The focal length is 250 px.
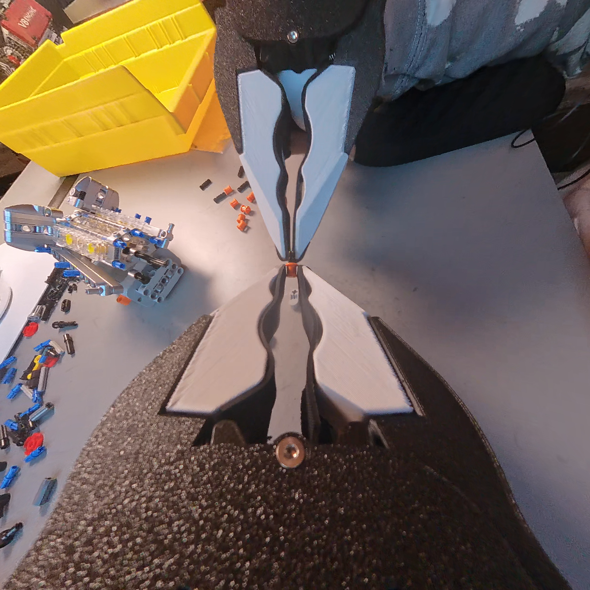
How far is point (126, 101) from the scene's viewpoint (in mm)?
275

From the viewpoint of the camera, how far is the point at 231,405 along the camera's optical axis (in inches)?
2.55

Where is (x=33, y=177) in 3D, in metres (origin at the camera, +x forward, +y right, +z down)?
(0.445, -0.470, -0.212)

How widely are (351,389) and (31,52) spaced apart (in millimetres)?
714

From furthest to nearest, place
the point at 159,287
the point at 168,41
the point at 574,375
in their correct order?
the point at 168,41, the point at 159,287, the point at 574,375

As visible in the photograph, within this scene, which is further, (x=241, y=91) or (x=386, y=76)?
(x=386, y=76)

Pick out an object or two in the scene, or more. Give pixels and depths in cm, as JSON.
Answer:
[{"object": "small orange bush", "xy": [291, 269], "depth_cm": 14.9}, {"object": "grey table", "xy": [431, 255], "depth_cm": 18.9}]

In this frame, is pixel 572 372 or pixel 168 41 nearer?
pixel 572 372

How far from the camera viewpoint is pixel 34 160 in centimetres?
38.0

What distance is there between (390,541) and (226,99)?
188 millimetres

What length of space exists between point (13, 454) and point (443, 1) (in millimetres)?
487

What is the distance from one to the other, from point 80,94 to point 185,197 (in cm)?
14.6

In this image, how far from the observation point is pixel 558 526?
0.380 ft

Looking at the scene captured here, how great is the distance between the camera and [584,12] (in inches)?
7.33

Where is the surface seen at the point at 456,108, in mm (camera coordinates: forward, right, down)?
(217, 142, -164)

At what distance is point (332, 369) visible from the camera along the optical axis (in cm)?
7.5

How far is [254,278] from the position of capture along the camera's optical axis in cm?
22.4

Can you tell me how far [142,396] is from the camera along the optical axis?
0.07 m
